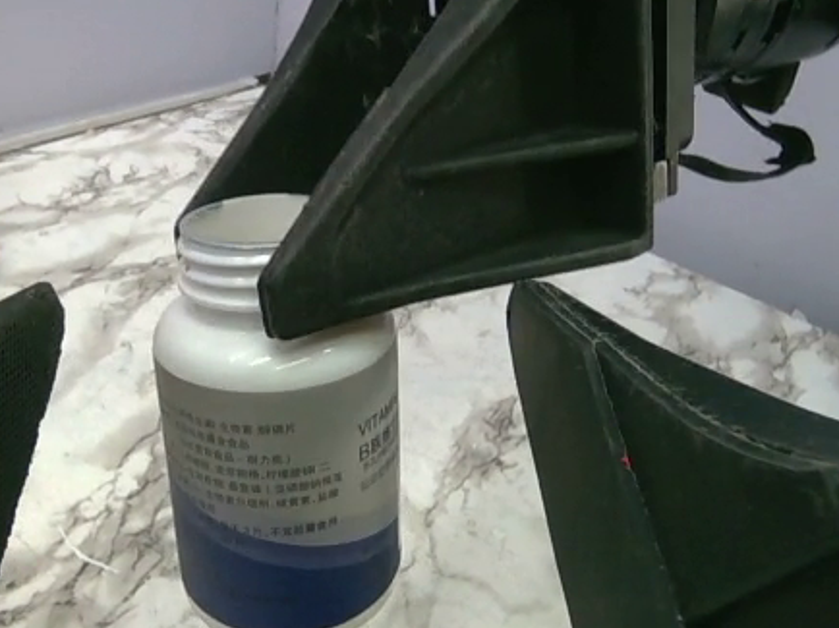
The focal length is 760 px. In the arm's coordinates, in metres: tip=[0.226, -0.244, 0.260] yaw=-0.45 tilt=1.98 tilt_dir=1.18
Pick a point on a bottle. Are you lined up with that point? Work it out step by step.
Bottle: at (279, 485)
Spot straight below the gripper: (285, 299)
Gap right in the picture: about 0.002 m
Gap up in the picture: about -0.023 m
Picture right, in the arm's axes = (cos(yaw), sin(yaw)) = (cos(-0.45), sin(-0.45)) = (0.900, -0.435)
Picture up, in the arm's axes = (-sin(yaw), cos(yaw)) = (0.435, 0.900)
Move = gap right * picture right + gap up * picture up = 0.002 * (0.900, -0.435) + (-0.023) * (0.435, 0.900) = (-0.008, -0.022) m
Goal = tip + move = (0.226, -0.244) + (-0.008, -0.022) = (0.218, -0.266) m
Length of the move = sqrt((-0.008)^2 + (-0.022)^2) = 0.023 m
Lined up (within 0.02 m)? 0.023 >= 0.02, so no
